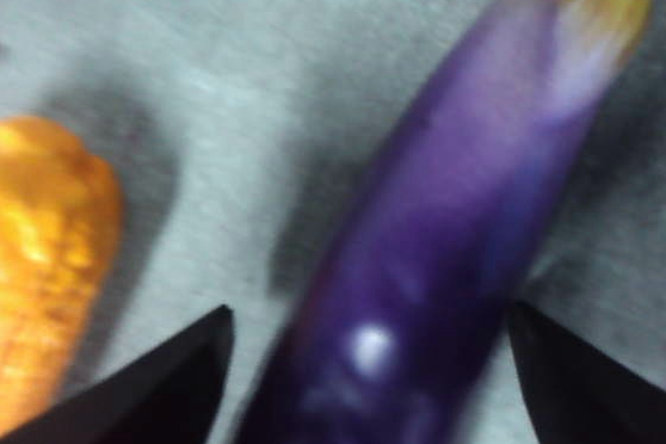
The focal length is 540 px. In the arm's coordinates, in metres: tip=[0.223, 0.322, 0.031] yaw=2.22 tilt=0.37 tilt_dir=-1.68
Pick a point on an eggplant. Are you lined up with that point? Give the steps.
Eggplant: pixel (457, 241)
Spot straight below the gripper: (375, 321)
Offset right in the image ~ 0.020 m
Offset up in the image ~ 0.025 m
Image right, in the arm's axes = (cos(yaw), sin(yaw)) = (cos(2.22), sin(2.22)) = (-0.605, 0.797)
Image up, in the arm's axes = (-sin(yaw), cos(yaw)) = (-0.797, -0.605)
Move = offset right * image right + offset up * image up = 0.020 * (-0.605, 0.797) + 0.025 * (-0.797, -0.605) = (-0.032, 0.001) m
New position = tip + move = (0.223, 0.322) + (-0.032, 0.001) = (0.191, 0.323) m
Length of the move = sqrt((-0.032)**2 + 0.001**2) = 0.032 m
Lined up (within 0.02 m)? 0.032 >= 0.02, so no
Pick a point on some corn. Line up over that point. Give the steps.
Corn: pixel (34, 265)
Spot straight below the gripper: (375, 321)
Offset right in the image ~ -0.072 m
Offset up in the image ~ 0.012 m
Image right, in the arm's axes = (cos(yaw), sin(yaw)) = (cos(2.22), sin(2.22)) = (-0.605, 0.797)
Image up, in the arm's axes = (-sin(yaw), cos(yaw)) = (-0.797, -0.605)
Move = offset right * image right + offset up * image up = -0.072 * (-0.605, 0.797) + 0.012 * (-0.797, -0.605) = (0.034, -0.065) m
New position = tip + move = (0.223, 0.322) + (0.034, -0.065) = (0.257, 0.257) m
Length of the move = sqrt(0.034**2 + (-0.065)**2) = 0.073 m
Lined up before moving (within 0.02 m)? 0.073 >= 0.02, so no
